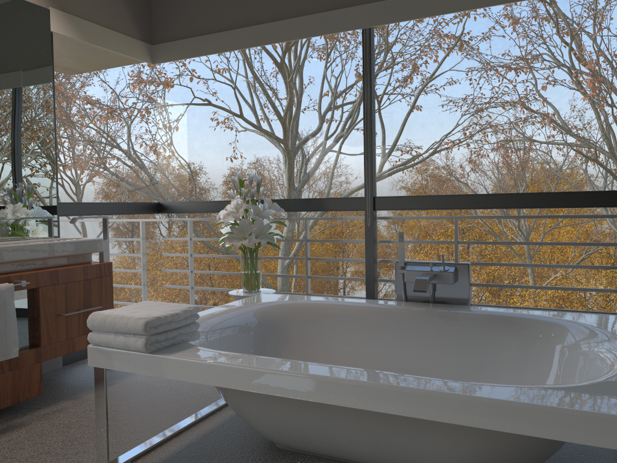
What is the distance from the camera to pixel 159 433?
2395mm

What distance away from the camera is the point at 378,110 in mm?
15095

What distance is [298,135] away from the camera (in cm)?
1959

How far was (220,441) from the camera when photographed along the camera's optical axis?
235cm

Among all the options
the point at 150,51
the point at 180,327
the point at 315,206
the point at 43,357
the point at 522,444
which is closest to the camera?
the point at 522,444

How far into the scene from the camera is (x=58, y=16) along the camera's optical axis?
347 cm

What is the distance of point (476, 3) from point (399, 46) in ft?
7.92

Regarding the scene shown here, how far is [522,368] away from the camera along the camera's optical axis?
7.77 ft

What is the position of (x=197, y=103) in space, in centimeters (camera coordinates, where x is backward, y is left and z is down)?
(-1462, 304, -334)

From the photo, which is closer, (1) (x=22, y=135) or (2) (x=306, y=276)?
(1) (x=22, y=135)

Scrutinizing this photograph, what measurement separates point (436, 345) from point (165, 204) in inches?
102

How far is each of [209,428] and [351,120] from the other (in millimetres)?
13750

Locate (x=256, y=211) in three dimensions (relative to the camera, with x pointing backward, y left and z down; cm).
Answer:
(-336, 33, -9)

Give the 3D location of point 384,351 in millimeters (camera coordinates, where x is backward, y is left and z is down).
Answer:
(-2676, -382, 629)

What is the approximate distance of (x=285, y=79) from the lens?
51.5 ft

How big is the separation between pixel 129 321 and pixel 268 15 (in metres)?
2.64

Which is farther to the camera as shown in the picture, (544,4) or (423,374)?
(544,4)

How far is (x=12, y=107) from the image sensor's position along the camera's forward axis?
3163 mm

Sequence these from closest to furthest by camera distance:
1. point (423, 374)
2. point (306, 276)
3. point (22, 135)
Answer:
point (423, 374)
point (22, 135)
point (306, 276)

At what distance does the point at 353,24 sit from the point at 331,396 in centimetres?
265

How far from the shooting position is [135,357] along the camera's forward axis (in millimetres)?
1967

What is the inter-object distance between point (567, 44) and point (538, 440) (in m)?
15.6
